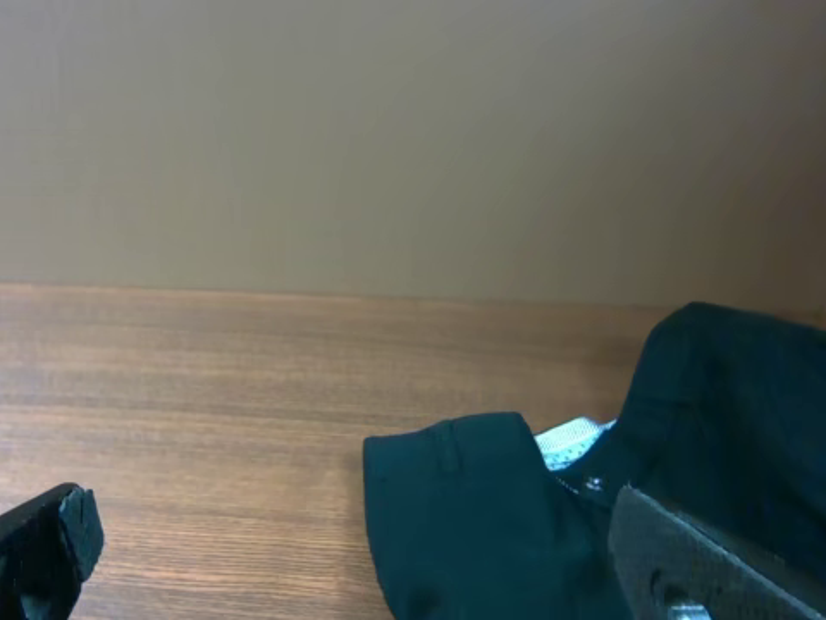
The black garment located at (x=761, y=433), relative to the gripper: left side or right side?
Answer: Right.
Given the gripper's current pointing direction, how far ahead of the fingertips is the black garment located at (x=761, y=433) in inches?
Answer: 7.2 inches more.
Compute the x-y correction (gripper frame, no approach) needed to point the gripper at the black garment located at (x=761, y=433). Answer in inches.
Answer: Move 8.9 inches to the right and 4.7 inches down.
